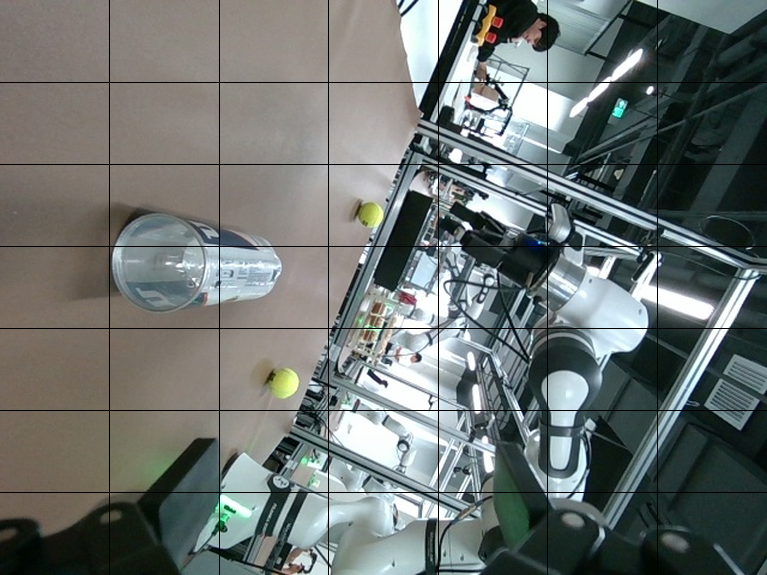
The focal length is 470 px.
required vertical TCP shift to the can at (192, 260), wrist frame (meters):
up: 0.070
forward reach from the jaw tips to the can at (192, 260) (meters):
0.201
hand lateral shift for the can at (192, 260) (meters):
left: 0.141
